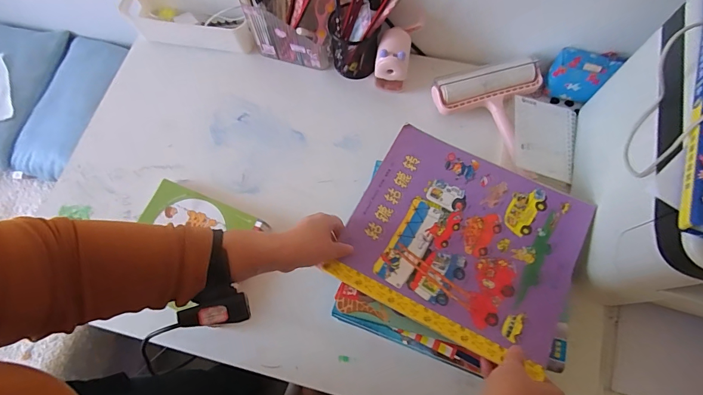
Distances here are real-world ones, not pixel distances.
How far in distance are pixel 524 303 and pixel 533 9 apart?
0.47m

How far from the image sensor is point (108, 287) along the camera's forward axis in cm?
34.3

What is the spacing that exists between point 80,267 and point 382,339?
1.250ft

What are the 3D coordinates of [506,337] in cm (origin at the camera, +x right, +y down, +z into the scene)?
(18.1, 16.4, 43.8)

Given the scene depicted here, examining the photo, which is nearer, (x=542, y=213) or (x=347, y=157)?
(x=542, y=213)

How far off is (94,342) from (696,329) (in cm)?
110.4

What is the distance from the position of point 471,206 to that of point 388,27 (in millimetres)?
342

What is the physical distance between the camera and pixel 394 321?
47.3 centimetres

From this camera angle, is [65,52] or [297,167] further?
[65,52]

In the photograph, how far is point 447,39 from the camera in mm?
677

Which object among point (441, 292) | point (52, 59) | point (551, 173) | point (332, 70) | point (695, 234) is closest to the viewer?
point (695, 234)

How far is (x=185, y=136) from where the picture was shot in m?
0.68

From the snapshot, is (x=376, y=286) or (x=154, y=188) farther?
(x=154, y=188)

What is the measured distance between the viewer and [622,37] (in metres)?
0.60

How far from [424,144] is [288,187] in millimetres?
235

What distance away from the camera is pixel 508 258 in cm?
48.8

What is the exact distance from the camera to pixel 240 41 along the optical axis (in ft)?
2.35

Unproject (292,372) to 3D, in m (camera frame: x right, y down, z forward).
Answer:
(-0.084, 0.248, 0.532)

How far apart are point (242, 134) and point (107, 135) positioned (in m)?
0.28

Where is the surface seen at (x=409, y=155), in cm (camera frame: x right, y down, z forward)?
(8.4, -6.2, 54.9)

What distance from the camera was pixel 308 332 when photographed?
1.807 ft

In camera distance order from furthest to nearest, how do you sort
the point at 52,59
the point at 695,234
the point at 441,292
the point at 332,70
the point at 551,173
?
the point at 52,59
the point at 332,70
the point at 551,173
the point at 441,292
the point at 695,234

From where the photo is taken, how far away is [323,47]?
2.214 ft
